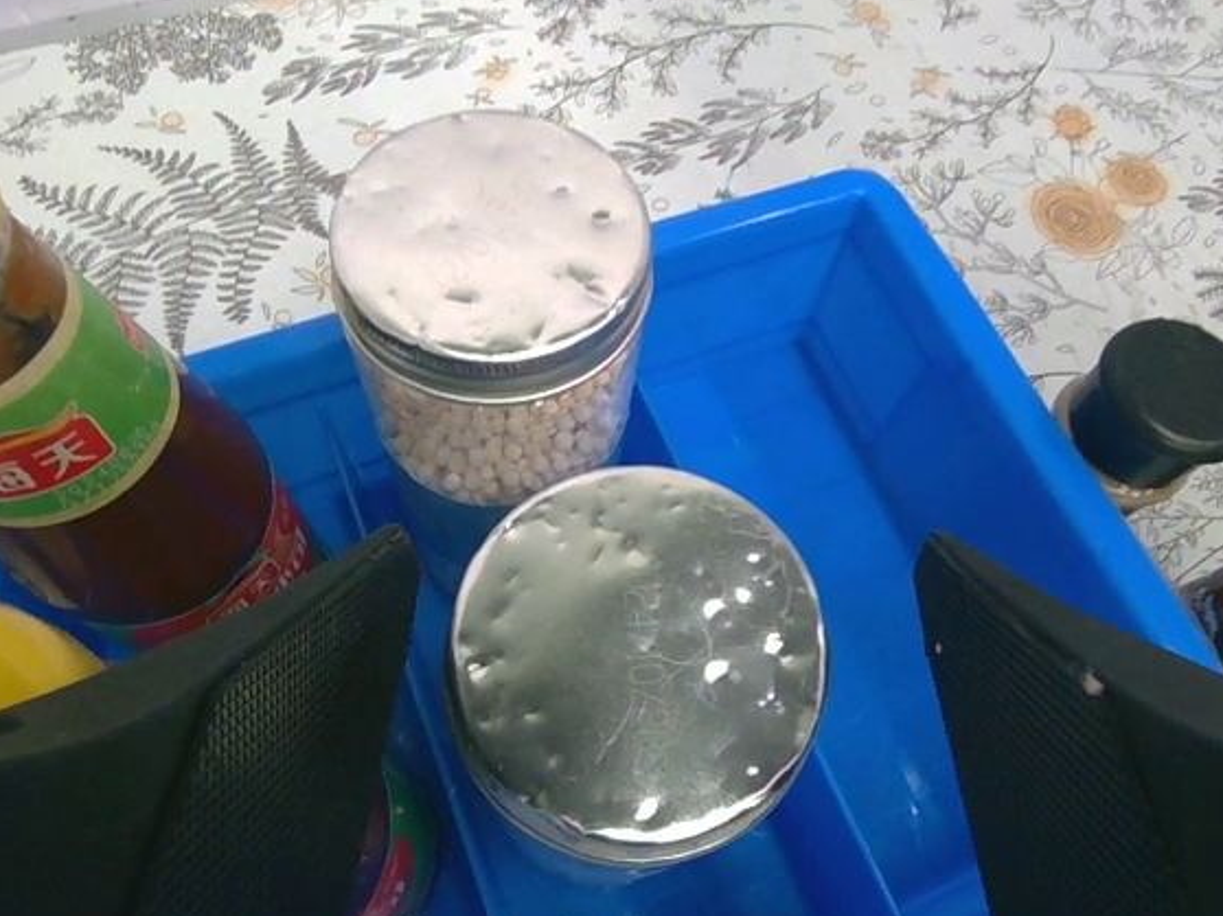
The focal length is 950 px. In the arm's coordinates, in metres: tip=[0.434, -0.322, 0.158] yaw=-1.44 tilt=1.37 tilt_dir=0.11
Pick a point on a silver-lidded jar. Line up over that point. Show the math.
Silver-lidded jar: at (638, 671)
Where the gripper would land: (670, 549)
Offset right in the image ~ -0.005 m
Offset up in the image ~ -0.022 m
Image right, in the arm's axes = (cos(yaw), sin(yaw)) = (cos(-1.44), sin(-1.44)) = (0.130, -0.991)
Image up, in the arm's axes = (-sin(yaw), cos(yaw)) = (0.991, 0.130)
Move = offset right * image right + offset up * image up = -0.005 * (0.130, -0.991) + (-0.022) * (0.991, 0.130) = (-0.022, 0.002) m
New position = tip + move = (0.434, -0.322) + (-0.022, 0.002) = (0.412, -0.320) m
Length of the move = sqrt((-0.022)**2 + 0.002**2) = 0.022 m
Lined up to begin with (within 0.02 m)? 0.022 >= 0.02, so no
